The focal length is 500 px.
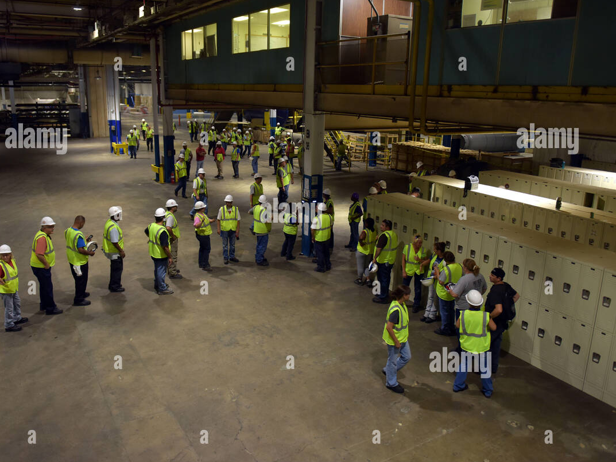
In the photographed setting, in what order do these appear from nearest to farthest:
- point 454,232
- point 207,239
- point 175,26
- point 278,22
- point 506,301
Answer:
point 506,301
point 454,232
point 207,239
point 278,22
point 175,26

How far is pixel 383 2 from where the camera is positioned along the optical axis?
1378 cm

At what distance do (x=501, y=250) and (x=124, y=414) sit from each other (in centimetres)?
670

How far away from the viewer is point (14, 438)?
6.26 m

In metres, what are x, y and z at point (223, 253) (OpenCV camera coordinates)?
(-2.37, 0.64, 13.71)

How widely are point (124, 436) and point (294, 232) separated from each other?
769cm

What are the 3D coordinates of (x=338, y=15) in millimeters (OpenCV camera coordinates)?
(738, -5292, 12283)

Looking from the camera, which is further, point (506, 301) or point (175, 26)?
point (175, 26)

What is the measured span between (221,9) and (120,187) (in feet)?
31.1

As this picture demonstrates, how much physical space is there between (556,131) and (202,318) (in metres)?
9.95

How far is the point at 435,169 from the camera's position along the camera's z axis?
24114 millimetres

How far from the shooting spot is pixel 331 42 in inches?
486

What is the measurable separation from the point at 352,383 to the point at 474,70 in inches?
242

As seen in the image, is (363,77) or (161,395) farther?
(363,77)

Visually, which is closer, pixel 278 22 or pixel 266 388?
pixel 266 388

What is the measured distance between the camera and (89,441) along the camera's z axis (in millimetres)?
6277

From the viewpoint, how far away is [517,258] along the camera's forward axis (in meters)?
8.55

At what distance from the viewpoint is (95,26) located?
2178 centimetres

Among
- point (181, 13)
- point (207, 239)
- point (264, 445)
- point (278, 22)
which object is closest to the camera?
point (264, 445)

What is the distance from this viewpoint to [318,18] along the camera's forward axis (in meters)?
12.7

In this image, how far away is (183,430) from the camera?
656 centimetres

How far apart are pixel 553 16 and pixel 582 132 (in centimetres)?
199

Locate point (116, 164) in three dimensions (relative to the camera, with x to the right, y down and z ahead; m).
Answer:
(-11.27, -3.92, 28.86)
